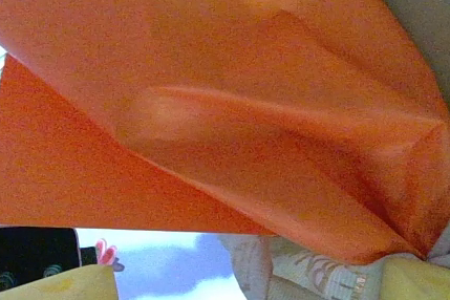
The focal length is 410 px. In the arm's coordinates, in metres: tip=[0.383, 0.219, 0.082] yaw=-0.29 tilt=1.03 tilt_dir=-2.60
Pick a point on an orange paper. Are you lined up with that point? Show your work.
Orange paper: at (211, 36)
Going straight down, the gripper lands at: (281, 247)
Gap right in the image ≈ -0.034 m
Gap up in the image ≈ 0.037 m
Image right, in the arm's axes = (cos(yaw), sin(yaw)) = (cos(-0.29), sin(-0.29)) = (0.958, -0.286)
Image up, in the arm's axes = (-sin(yaw), cos(yaw)) = (0.286, 0.958)
Move = gap right × image right + gap up × image up = -0.034 × (0.958, -0.286) + 0.037 × (0.286, 0.958) = (-0.022, 0.045) m
New position = tip + move = (0.383, 0.219) + (-0.022, 0.045) = (0.361, 0.264) m
Length of the move = √((-0.022)² + 0.045²) = 0.050 m
Lined up (within 0.02 m)? 0.050 ≥ 0.02, so no
